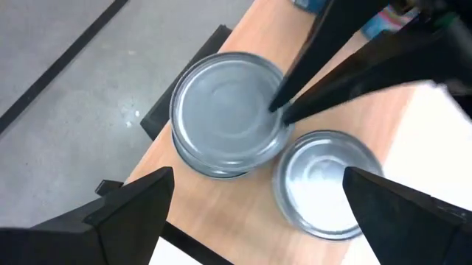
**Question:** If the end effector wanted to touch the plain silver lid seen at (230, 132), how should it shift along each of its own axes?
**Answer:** left 0.015 m, up 0.003 m, forward 0.052 m

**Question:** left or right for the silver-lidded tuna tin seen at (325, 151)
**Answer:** right

